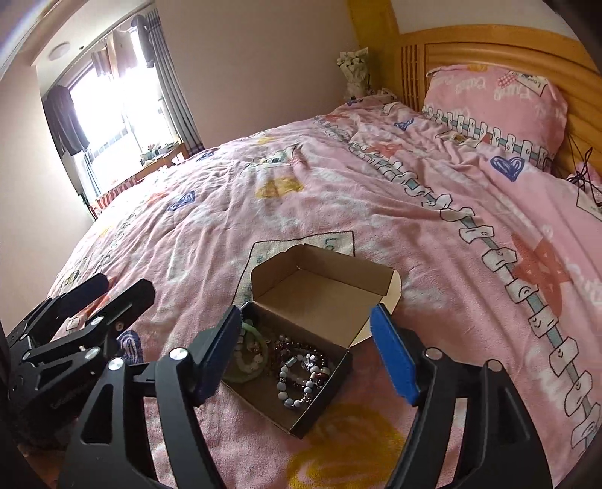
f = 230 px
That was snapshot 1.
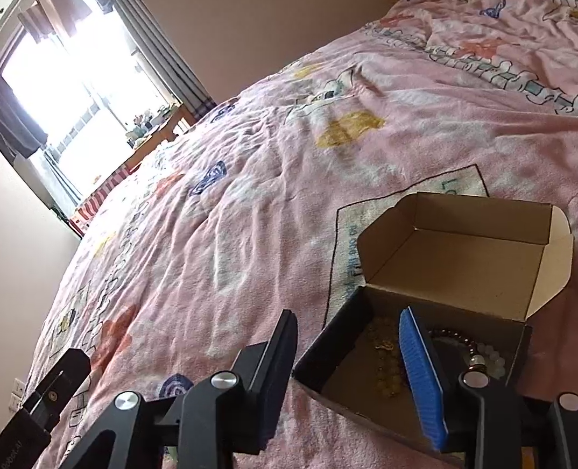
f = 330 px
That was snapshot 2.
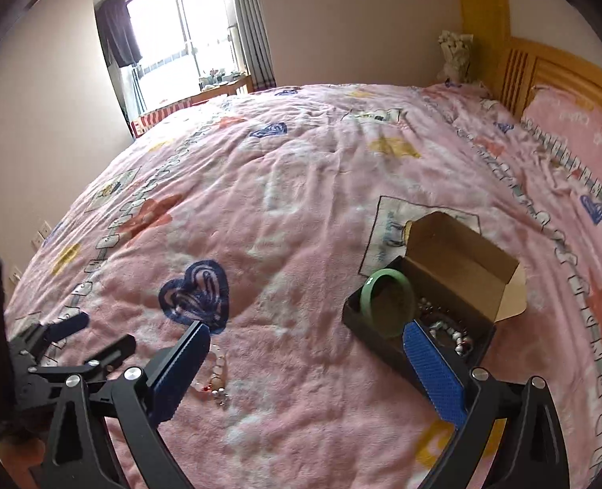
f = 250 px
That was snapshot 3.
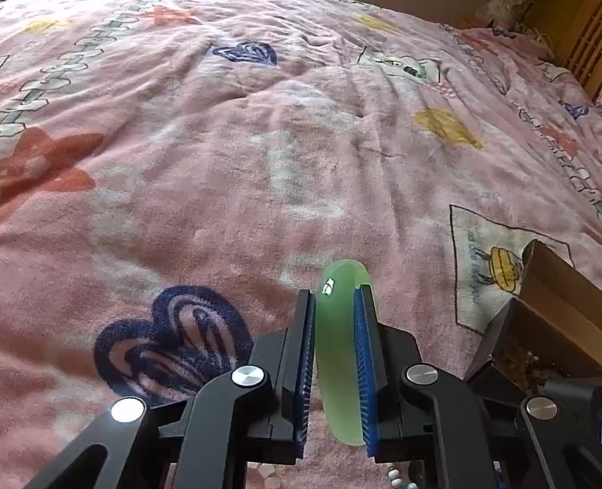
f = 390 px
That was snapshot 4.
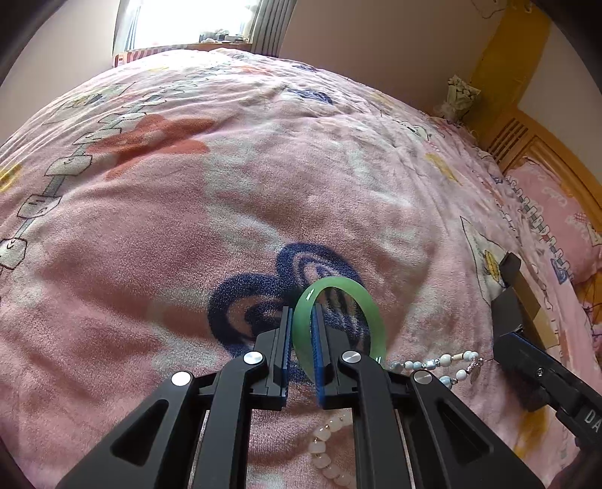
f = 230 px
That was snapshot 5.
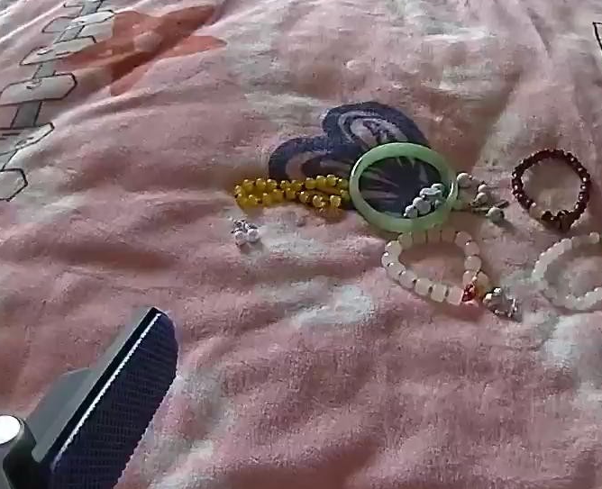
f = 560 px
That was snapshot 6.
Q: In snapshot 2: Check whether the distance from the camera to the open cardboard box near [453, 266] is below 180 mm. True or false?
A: false
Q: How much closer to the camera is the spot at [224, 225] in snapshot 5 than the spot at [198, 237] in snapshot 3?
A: 214 mm
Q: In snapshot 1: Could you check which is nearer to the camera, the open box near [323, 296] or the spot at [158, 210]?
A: the open box near [323, 296]
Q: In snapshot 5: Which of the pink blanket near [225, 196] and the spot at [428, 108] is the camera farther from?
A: the spot at [428, 108]
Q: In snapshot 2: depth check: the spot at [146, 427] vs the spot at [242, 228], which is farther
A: the spot at [242, 228]
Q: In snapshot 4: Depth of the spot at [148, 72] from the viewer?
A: around 508 mm
